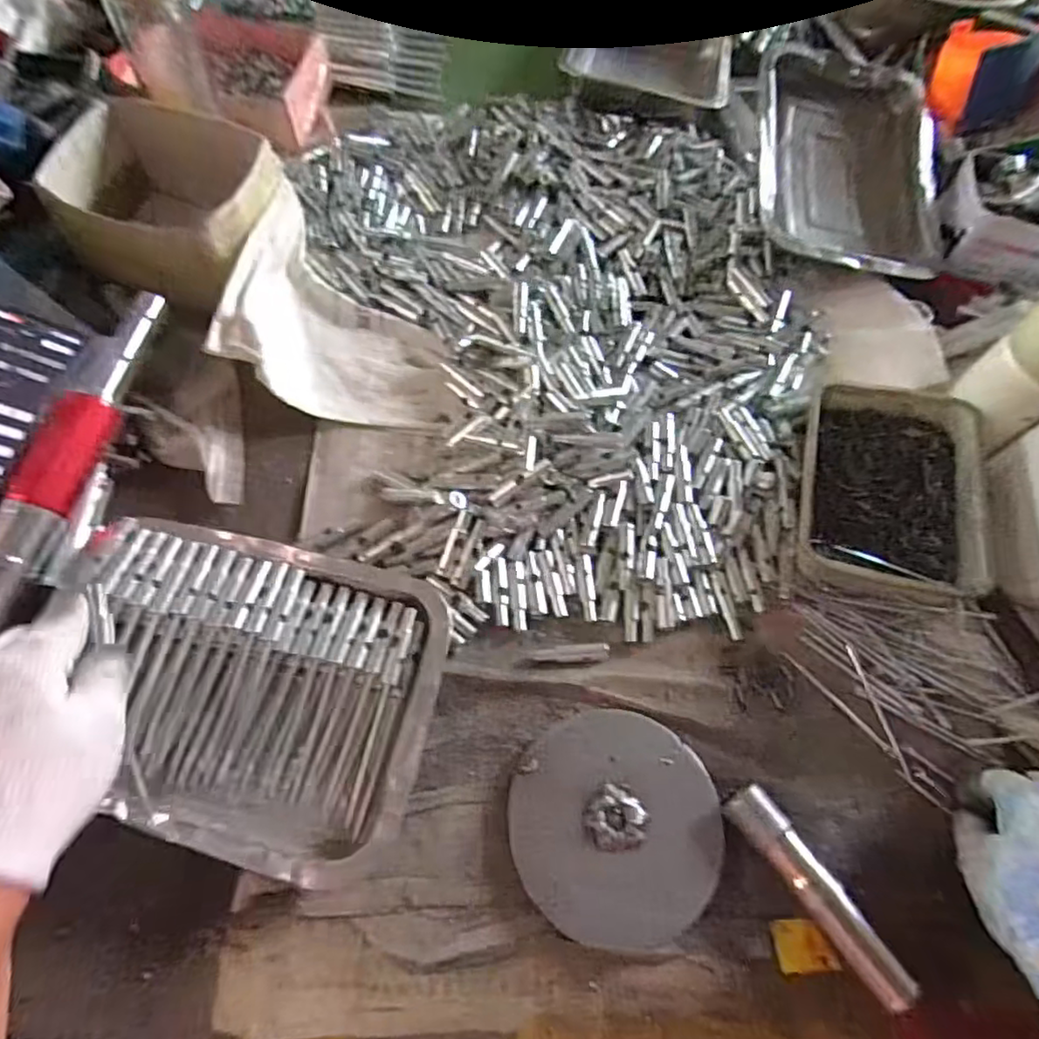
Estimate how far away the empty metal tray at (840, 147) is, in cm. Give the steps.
Endpoints: (847, 60), (847, 268)
Real span ≈ 20.4 cm
Span in pixels = 268 − 60 = 208 px
Focal length ≈ 620 px
Distance = focal length × real span / span in pixels = 620 × 20.4 / 208 = 60.8 cm
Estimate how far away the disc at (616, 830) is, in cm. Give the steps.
Endpoints: (616, 709), (616, 952)
Real span ≈ 14.5 cm
Span in pixels = 952 − 709 = 243 px
Distance = focal length × real span / span in pixels = 620 × 14.5 / 243 = 37.0 cm
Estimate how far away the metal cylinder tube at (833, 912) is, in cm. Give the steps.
Endpoints: (735, 791), (913, 1007)
Real span ≈ 16.1 cm
Span in pixels = √((913 − 735)² + (1007 − 791)²) = 280 px
Distance = focal length × real span / span in pixels = 620 × 16.1 / 280 = 35.6 cm
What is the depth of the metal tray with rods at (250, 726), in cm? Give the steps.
Endpoints: (270, 541), (270, 879)
Real span ≈ 21.3 cm
Span in pixels = 879 − 541 = 338 px
Distance = focal length × real span / span in pixels = 620 × 21.3 / 338 = 39.1 cm
